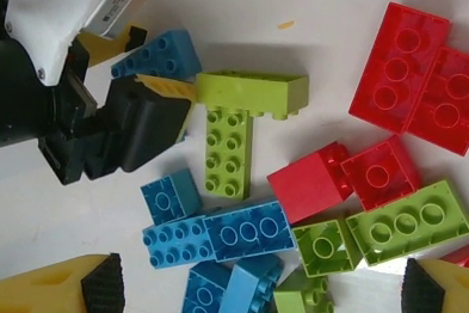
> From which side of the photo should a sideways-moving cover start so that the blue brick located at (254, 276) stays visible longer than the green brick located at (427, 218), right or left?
right
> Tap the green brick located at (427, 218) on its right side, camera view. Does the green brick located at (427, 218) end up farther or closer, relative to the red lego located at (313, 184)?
closer
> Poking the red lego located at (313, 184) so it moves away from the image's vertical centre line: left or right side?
left
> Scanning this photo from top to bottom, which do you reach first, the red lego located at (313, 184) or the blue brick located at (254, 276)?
the red lego
